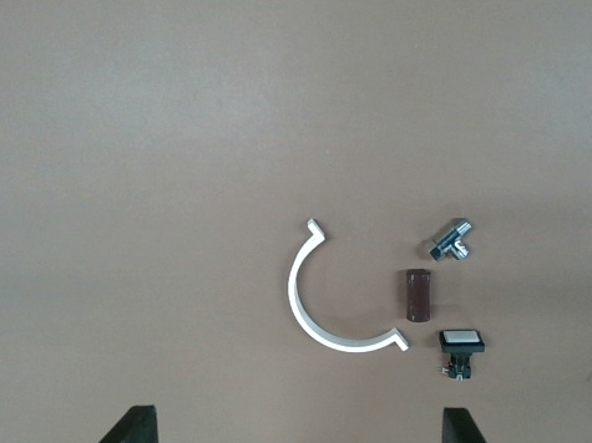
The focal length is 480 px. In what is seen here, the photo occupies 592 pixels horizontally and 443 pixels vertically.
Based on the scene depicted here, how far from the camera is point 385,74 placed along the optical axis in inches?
21.89

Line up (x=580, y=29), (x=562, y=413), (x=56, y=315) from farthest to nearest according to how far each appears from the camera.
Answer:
1. (x=56, y=315)
2. (x=562, y=413)
3. (x=580, y=29)

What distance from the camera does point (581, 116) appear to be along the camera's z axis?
536 millimetres

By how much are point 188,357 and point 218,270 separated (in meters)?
0.129

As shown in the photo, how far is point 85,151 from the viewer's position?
2.014ft

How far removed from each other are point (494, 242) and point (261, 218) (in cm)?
28.6

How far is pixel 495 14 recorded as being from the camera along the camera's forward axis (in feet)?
1.743

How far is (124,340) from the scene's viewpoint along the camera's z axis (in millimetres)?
649

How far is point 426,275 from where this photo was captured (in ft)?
1.851

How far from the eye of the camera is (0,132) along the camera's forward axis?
623 mm

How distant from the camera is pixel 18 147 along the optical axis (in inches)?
24.55

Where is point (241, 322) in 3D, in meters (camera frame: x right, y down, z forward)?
(-0.070, 0.132, 0.626)

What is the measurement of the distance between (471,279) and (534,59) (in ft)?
0.863

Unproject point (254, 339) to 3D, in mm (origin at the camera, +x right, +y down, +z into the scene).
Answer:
(-53, 154, 627)

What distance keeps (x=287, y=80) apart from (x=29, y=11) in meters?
0.309

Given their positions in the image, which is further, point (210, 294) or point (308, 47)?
point (210, 294)

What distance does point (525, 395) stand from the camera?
0.595 m

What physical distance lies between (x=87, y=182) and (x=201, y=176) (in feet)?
0.472

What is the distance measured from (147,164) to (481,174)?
40.2 centimetres

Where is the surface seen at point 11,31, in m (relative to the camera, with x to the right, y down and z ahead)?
(-0.331, -0.221, 0.601)

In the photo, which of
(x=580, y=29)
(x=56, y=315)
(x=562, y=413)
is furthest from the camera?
(x=56, y=315)

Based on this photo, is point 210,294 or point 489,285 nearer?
point 489,285

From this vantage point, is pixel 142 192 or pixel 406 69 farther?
pixel 142 192
